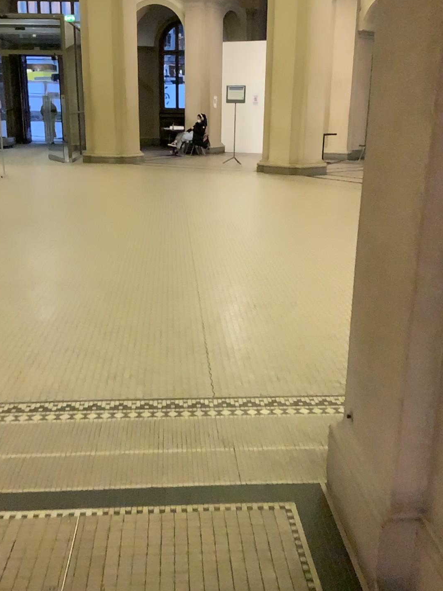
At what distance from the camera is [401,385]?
180 centimetres

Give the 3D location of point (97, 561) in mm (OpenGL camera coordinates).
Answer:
(-387, -837, -2046)

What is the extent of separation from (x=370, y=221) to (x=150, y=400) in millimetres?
1590

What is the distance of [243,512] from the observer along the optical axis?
2322 millimetres

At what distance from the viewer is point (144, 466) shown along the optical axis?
8.59 ft

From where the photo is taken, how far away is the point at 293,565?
205cm

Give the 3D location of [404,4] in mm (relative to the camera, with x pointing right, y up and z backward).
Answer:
(465, 738, -1696)

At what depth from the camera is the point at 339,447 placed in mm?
2355

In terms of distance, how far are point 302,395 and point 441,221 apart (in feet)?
5.71

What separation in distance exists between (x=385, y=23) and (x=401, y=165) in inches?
17.3

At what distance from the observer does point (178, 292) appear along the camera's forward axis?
16.1 feet

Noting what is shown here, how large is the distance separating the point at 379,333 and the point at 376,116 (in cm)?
65

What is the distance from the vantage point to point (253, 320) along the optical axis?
14.2 feet

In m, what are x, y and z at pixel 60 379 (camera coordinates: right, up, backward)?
(-0.84, -0.44, -3.42)

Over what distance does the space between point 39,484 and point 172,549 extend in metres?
0.64

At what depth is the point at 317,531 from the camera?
223 centimetres

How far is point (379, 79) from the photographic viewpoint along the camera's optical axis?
75.6 inches
